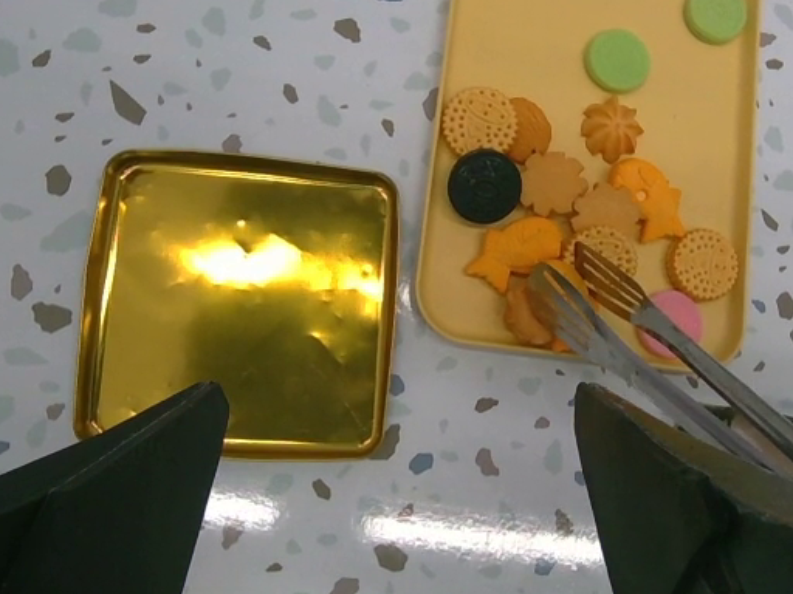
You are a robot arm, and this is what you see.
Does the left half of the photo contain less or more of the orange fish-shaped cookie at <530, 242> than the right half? Less.
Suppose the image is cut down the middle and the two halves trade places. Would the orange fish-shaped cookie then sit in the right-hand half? No.
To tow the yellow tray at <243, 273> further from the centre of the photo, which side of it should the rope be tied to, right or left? Left.
